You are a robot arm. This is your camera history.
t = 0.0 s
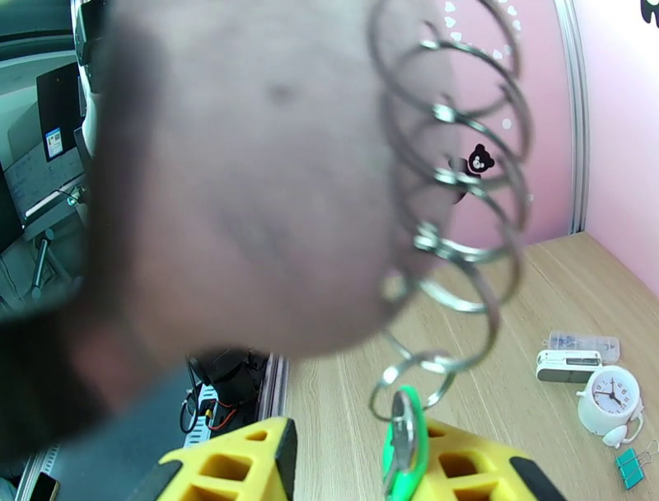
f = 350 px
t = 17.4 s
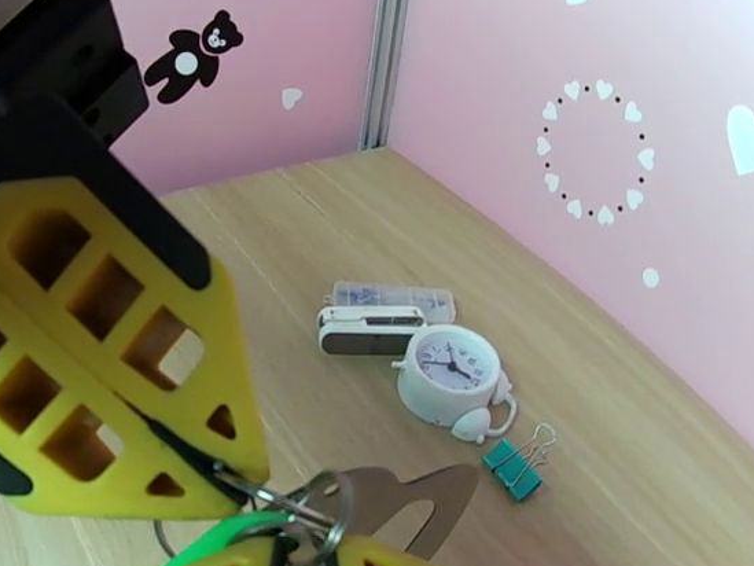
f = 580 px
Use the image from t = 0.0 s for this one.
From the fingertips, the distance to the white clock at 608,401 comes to 411 mm.
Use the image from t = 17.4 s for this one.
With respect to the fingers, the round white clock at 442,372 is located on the right.
